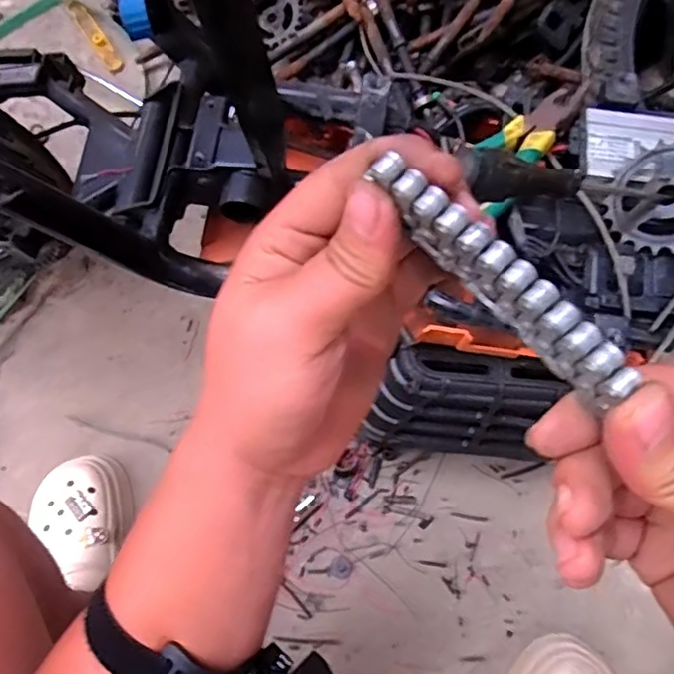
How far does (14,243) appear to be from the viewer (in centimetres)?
52.0

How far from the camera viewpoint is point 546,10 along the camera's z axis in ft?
2.89

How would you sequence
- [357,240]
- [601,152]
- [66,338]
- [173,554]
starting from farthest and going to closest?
[66,338] > [601,152] > [173,554] > [357,240]

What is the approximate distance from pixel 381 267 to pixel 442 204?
30mm

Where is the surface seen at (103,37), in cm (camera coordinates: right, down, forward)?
(-35.9, -45.6, 94.6)

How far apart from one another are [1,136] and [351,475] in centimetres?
51.4

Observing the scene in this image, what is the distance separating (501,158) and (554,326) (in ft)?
0.74

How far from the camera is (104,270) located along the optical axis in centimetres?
82.6

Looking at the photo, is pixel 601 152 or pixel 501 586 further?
pixel 501 586

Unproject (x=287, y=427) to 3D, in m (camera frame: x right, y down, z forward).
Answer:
(-0.018, 0.033, 0.218)

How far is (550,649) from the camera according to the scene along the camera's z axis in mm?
654

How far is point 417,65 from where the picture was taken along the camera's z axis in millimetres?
891

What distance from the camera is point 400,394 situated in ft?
1.92

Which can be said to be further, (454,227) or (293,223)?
(293,223)

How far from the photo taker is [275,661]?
0.29m

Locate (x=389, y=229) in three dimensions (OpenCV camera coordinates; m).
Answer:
(0.016, -0.034, 0.201)

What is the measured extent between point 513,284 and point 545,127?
0.39 metres

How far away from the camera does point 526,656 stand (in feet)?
2.19

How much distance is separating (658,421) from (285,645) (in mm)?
627

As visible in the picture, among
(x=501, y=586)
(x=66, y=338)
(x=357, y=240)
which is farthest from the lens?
(x=66, y=338)

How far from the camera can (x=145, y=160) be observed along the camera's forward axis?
542mm

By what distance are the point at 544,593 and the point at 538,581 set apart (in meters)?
0.01

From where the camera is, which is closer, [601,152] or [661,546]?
[661,546]
